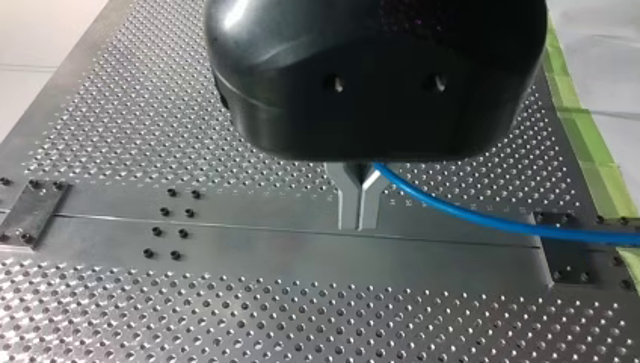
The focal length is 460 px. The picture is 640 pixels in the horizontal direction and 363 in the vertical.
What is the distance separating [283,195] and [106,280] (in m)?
0.22

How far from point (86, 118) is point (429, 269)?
0.52m

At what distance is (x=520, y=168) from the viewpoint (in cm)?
61.7

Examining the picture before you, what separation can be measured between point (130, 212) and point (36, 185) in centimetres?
12.9

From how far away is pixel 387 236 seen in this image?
0.54m

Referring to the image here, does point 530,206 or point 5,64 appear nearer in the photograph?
point 530,206

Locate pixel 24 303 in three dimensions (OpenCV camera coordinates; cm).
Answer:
(-30.9, 11.0, 47.2)

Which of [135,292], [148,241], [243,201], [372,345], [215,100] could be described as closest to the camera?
[372,345]

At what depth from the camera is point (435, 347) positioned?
17.86 inches

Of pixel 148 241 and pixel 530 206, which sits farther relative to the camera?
pixel 530 206

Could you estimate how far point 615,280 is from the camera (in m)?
0.51

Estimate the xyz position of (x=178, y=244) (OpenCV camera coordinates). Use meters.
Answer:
(-0.167, 0.055, 0.525)

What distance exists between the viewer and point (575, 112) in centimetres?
69.8

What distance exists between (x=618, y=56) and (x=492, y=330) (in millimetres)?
624

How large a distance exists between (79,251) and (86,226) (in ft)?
0.12

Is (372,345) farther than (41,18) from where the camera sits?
No

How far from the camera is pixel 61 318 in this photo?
1.518 feet

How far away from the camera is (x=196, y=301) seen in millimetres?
478

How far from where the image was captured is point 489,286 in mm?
499

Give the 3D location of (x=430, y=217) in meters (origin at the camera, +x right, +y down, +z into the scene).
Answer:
(0.129, 0.026, 0.560)

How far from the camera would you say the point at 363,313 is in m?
0.48

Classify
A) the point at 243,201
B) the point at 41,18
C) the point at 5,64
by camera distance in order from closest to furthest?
the point at 243,201, the point at 5,64, the point at 41,18

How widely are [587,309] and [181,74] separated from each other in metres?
0.65
